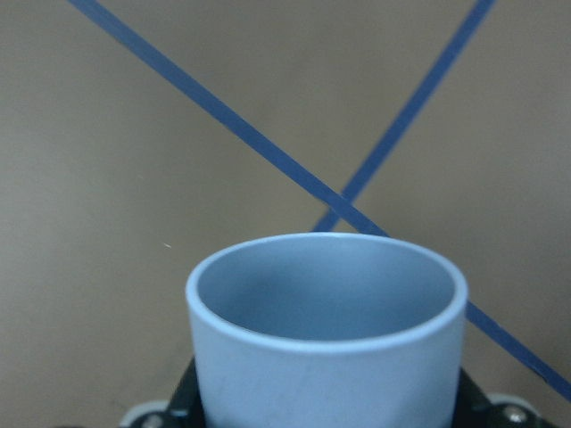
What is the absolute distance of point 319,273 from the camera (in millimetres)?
149

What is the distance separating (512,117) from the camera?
27.0cm

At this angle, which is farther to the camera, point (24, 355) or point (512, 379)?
point (512, 379)

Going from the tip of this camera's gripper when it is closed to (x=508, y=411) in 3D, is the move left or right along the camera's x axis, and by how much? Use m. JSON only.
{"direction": "right", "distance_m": 0.044}

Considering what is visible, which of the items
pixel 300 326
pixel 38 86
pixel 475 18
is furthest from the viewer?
pixel 475 18

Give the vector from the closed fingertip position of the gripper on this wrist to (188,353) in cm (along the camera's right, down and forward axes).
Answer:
(-7.1, 2.6, 8.8)

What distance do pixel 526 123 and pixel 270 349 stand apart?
0.841 ft

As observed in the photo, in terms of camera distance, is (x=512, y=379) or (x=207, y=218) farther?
(x=512, y=379)

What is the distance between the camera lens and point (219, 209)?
0.248m

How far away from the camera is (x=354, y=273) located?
14.9 cm

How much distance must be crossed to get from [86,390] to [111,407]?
0.018 m

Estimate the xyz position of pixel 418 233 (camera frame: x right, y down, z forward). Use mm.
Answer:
(84, 12, 264)

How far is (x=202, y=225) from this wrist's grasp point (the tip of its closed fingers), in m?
0.118

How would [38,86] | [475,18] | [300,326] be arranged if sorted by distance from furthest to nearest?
[475,18] > [38,86] > [300,326]

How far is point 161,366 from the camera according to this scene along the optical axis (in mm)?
246

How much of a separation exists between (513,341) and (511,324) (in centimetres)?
1.2

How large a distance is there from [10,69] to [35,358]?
16.5 cm

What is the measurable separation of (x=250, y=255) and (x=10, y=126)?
6.87 inches

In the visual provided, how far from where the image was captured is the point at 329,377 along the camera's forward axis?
9.1 cm

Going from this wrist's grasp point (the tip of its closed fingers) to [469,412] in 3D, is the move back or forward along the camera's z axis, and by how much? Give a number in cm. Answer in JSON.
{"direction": "back", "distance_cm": 4.7}

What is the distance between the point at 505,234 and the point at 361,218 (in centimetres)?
9.8

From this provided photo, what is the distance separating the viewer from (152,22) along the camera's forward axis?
0.241 meters

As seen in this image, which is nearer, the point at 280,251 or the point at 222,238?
the point at 280,251

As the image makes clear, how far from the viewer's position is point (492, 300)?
0.892ft

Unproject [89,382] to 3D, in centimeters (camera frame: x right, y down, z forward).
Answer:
(-11.5, 9.8, 24.1)

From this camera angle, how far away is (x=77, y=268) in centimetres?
23.9

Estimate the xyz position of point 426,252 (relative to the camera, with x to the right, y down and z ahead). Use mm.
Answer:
(56, 16, 166)
